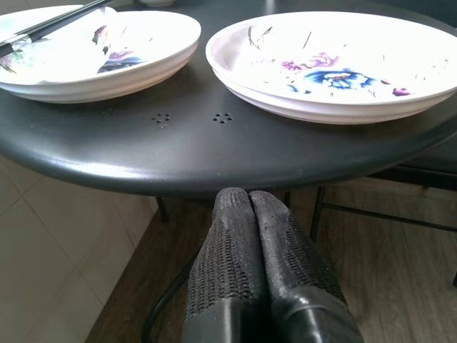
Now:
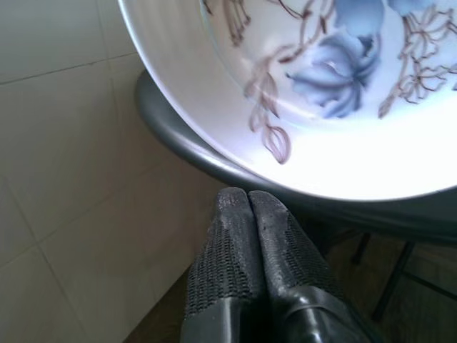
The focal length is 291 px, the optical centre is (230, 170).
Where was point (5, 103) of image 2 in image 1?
out of view
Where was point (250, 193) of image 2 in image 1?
on the gripper
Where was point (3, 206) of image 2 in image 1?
out of view
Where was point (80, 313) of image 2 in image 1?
out of view
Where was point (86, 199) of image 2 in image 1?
out of view
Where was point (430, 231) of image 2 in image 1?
[283, 180]
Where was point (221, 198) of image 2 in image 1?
on the gripper
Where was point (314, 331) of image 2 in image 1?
on the gripper
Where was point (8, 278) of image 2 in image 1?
out of view
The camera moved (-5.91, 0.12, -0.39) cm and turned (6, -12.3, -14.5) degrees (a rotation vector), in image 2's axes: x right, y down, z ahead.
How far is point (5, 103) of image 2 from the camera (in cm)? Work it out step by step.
In image 1: out of view, so can't triangulate
Estimated depth ≈ 34.2 cm
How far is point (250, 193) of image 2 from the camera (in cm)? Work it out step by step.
In image 1: it moves with the camera, so can't triangulate
Estimated depth ≈ 9.3 cm
